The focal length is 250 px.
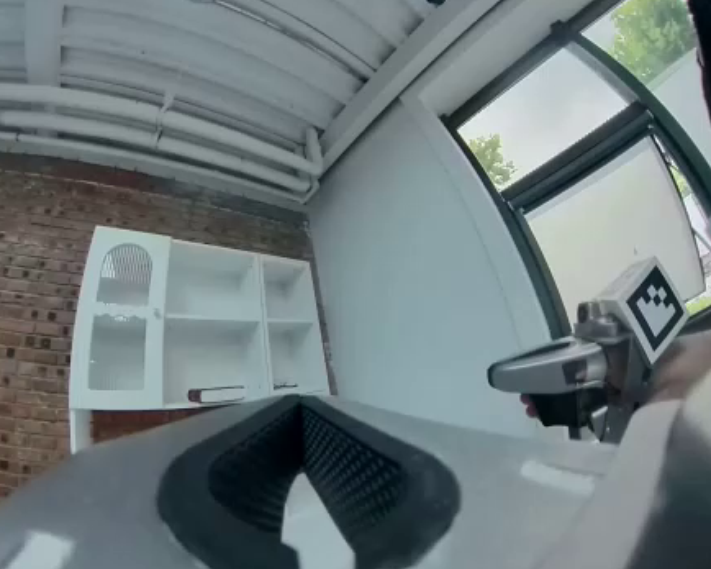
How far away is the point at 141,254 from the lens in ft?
2.241

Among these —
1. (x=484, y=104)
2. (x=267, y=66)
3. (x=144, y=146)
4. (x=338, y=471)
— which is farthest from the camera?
(x=484, y=104)

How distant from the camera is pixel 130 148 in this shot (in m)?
0.865

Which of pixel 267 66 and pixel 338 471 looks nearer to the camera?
pixel 338 471

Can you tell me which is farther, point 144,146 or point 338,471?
point 144,146

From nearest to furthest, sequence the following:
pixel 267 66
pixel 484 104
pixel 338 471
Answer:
pixel 338 471
pixel 267 66
pixel 484 104

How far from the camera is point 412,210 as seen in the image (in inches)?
48.17

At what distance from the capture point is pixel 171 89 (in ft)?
3.032

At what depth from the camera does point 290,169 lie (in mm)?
1516

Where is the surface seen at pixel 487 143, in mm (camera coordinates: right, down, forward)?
(756, -749, 1224)

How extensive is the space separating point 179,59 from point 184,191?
30.69 inches

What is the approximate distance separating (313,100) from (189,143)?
83.4 cm

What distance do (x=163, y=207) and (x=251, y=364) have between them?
39.65 inches

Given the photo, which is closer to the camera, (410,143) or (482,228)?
(482,228)

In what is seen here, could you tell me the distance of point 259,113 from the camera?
130.5cm

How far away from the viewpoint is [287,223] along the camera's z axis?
66.90 inches

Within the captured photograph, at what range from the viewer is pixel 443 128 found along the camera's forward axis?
1100 millimetres

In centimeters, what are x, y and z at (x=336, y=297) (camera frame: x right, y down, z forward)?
(-11.6, 8.3, 155.7)

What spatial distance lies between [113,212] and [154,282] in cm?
66.0

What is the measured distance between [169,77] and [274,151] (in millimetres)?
789

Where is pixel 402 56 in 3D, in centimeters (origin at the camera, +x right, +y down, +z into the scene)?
(33.6, -127.3, 111.9)

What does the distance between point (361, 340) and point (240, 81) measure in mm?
1665

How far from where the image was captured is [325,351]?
5.062 feet
